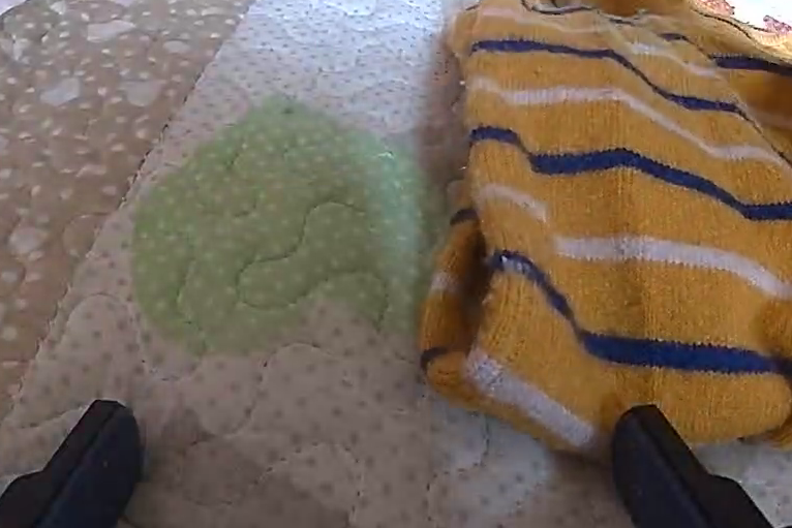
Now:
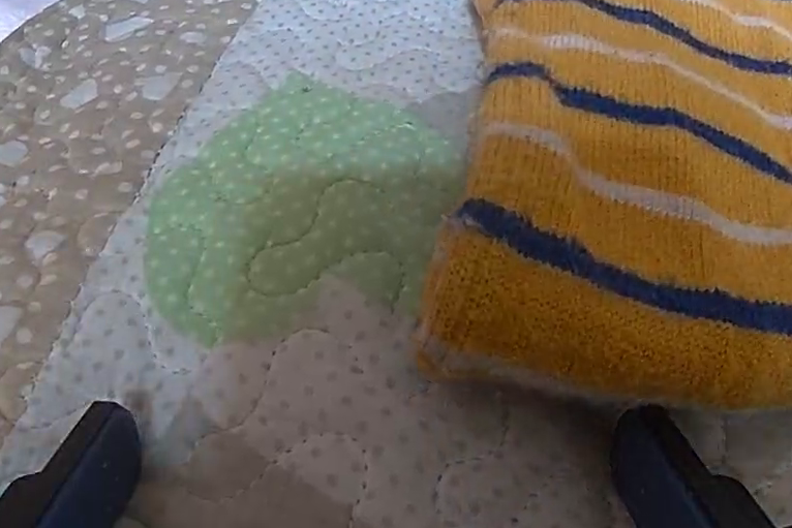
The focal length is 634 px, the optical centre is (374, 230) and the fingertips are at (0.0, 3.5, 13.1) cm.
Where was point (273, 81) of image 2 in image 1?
[257, 98]
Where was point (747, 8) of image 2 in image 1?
[698, 59]
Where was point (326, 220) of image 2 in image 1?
[312, 239]
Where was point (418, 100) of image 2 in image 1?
[396, 131]
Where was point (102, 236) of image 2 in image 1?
[88, 237]
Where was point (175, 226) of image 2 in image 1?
[162, 234]
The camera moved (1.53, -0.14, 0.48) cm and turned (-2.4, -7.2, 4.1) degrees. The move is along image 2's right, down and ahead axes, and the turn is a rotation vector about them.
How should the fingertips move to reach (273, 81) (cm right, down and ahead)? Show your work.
In image 1: (257, 98)
Lens distortion: small
With the camera's turn undone = (257, 98) rotated by (2.4, 7.2, -4.1) degrees = (327, 78)
Shift in x = 327 − 273 = 54 px
Pixels from centre = 327 − 374 = -47 px
Depth = (focal length × move right − pixels from centre × move ahead) ÷ shift = (634 × 1.53 − (-47) × 0.48) ÷ 54 = (970.02 − (-22.56)) ÷ 54 = 992.58 ÷ 54 = 18.4 cm
Right of the camera ≈ -3.0 cm
Down from the camera ≈ -4.5 cm
From the fingertips = (right, down, depth) − fingertips = (-3.0, -4.5, 18.4) − (0.0, 3.5, 13.1) = (-3.0, -8.0, 5.3) cm
Would closing now pinch that exact spot? no
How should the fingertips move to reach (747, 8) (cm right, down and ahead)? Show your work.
In image 1: (698, 59)
Lens distortion: too large to triangulate
Estimated depth ≈ 15.1 cm
Right of the camera ≈ 10.7 cm
Down from the camera ≈ -6.4 cm
From the fingertips = (right, down, depth) − fingertips = (10.7, -6.4, 15.1) − (0.0, 3.5, 13.1) = (10.7, -9.9, 2.0) cm
Would closing now pinch that exact spot? no
